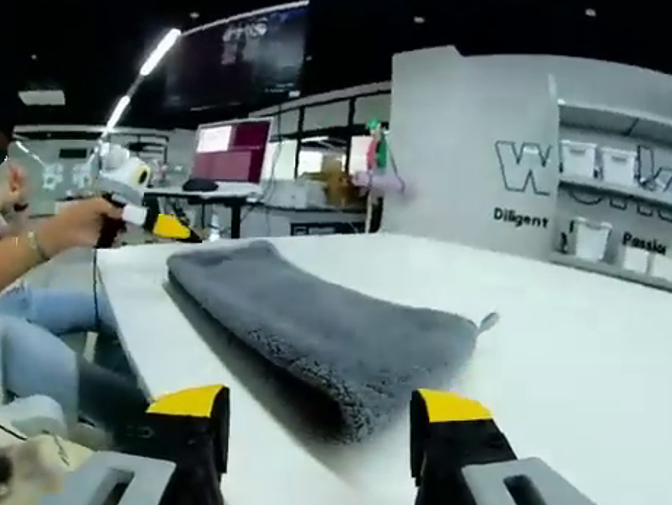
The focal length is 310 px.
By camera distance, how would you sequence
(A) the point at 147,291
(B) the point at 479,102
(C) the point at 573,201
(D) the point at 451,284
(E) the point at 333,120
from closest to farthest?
(A) the point at 147,291 → (D) the point at 451,284 → (C) the point at 573,201 → (B) the point at 479,102 → (E) the point at 333,120

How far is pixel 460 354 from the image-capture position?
217mm

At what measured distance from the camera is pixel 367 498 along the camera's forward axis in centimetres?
11.3

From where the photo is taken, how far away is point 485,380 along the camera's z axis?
225mm

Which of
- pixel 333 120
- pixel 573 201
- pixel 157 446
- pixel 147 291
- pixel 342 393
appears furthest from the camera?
pixel 333 120

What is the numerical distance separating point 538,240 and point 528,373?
2604mm

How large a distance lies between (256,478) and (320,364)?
0.075m

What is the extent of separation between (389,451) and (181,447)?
0.408ft

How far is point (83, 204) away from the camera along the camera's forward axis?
31.6cm

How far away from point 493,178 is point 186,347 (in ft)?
9.352

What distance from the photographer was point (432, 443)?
75 millimetres

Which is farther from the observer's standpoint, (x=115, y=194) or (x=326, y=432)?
(x=115, y=194)

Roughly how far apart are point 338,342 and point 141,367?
5.93 inches

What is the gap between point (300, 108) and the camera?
4655 mm

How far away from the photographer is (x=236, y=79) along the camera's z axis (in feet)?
2.744

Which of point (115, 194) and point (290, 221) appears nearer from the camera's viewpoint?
point (115, 194)

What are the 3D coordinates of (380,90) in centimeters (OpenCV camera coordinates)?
(63.0, -217.7, 374.3)

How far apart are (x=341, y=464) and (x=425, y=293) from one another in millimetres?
369

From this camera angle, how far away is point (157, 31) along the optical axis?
2.289 m

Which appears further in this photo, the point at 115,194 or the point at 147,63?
the point at 147,63

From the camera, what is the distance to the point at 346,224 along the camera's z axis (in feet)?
9.562

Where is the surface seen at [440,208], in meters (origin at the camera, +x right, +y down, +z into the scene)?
(0.981, -0.406, 2.772)

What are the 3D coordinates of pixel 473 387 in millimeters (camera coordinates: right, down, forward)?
(112, 108, 214)
